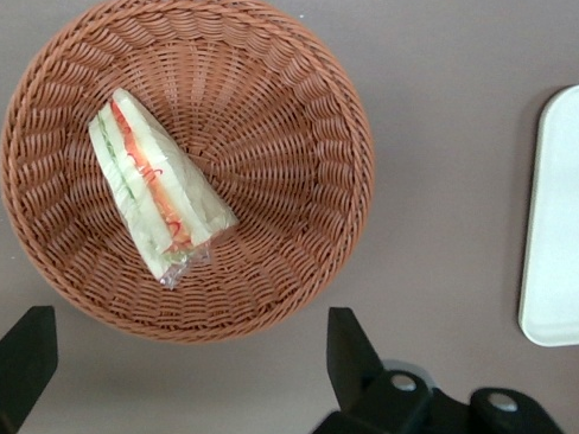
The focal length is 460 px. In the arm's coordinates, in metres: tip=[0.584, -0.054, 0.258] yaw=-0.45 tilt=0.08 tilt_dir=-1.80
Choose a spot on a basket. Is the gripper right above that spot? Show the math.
Basket: at (322, 89)
Going straight down, the gripper lands at: (209, 160)
Offset right in the picture ≈ 0.089 m
Offset up in the picture ≈ 0.063 m
Picture right, in the arm's axes = (cos(yaw), sin(yaw)) = (cos(-0.45), sin(-0.45)) = (0.900, -0.435)
Picture up, in the arm's axes = (-sin(yaw), cos(yaw)) = (0.435, 0.900)
Move = offset right * picture right + offset up * picture up = 0.089 * (0.900, -0.435) + 0.063 * (0.435, 0.900) = (0.108, 0.018) m
New position = tip + move = (0.584, -0.054) + (0.108, 0.018) = (0.692, -0.036) m
Distance to move = sqrt(0.108^2 + 0.018^2) = 0.109 m
Lined up (within 0.02 m)? 0.109 >= 0.02, so no
